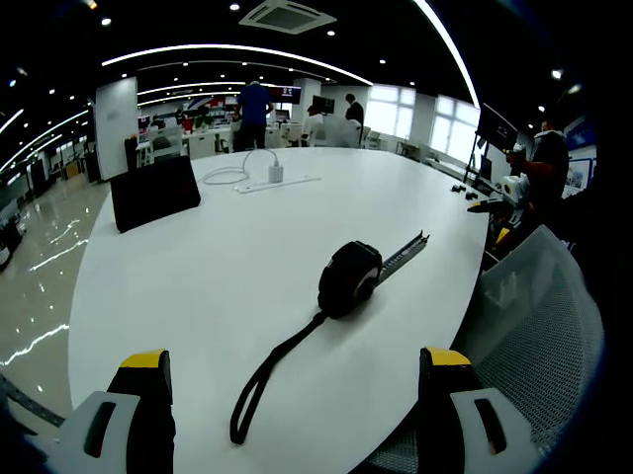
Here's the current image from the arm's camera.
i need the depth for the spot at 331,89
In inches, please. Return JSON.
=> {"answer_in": 220.5}
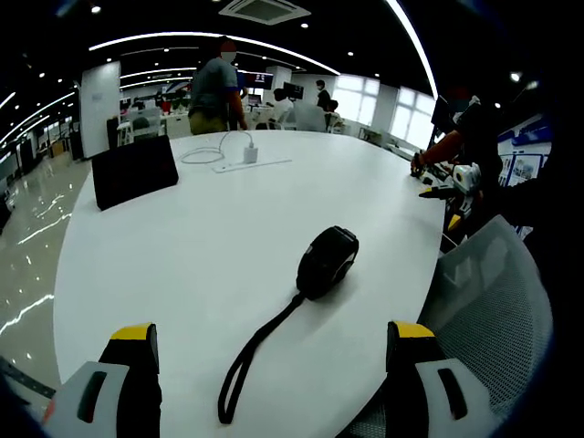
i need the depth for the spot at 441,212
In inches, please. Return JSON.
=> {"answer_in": 23.8}
